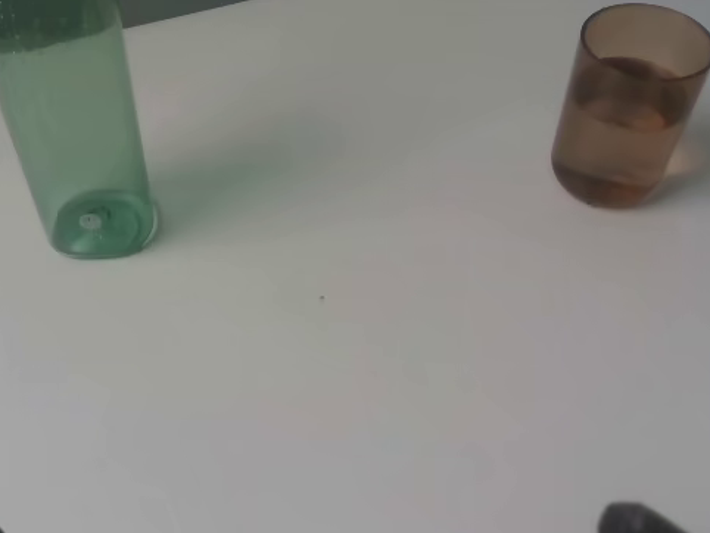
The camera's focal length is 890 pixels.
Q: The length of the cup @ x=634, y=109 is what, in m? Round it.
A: 0.11m
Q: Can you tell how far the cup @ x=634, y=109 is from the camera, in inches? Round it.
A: 18in
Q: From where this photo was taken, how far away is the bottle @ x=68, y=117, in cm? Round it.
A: 44cm
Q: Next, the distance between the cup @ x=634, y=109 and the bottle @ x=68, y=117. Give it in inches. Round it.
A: 11in
